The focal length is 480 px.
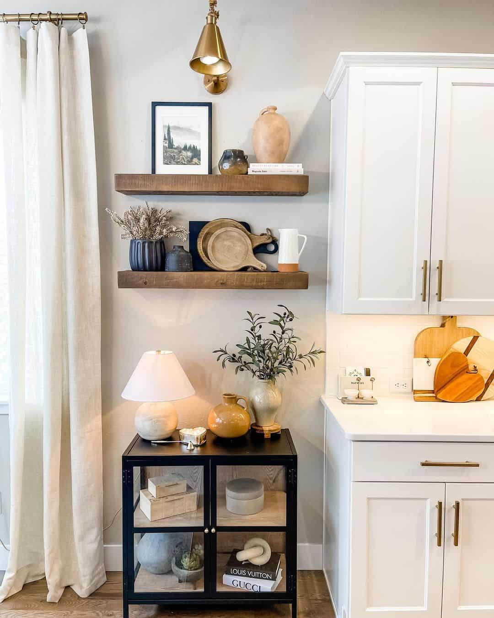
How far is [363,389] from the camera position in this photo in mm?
2289

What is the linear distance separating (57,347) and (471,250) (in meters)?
1.85

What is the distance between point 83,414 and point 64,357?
0.28 metres

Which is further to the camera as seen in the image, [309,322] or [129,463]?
[309,322]

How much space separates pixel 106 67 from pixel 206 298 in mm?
1175

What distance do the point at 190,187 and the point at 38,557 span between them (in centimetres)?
192

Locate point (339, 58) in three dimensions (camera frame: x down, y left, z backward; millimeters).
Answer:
(-1007, -371, -1945)

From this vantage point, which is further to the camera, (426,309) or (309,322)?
(309,322)

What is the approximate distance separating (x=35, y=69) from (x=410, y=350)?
2180 millimetres

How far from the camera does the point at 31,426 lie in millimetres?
2318

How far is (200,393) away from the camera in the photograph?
2391mm

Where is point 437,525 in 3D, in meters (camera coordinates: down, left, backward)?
(0.82, -0.72, -1.82)

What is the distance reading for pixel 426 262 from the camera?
6.50 feet

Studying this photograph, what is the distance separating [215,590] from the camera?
2.00 metres

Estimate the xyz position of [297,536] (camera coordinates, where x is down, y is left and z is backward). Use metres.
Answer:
(1.13, -0.25, -2.41)

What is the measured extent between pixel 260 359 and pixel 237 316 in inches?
9.8

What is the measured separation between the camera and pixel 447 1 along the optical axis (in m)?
2.25

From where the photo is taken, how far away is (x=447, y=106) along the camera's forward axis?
6.38 ft

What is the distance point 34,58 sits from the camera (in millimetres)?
2162

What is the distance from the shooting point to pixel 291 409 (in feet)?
7.86

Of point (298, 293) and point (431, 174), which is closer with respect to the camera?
point (431, 174)
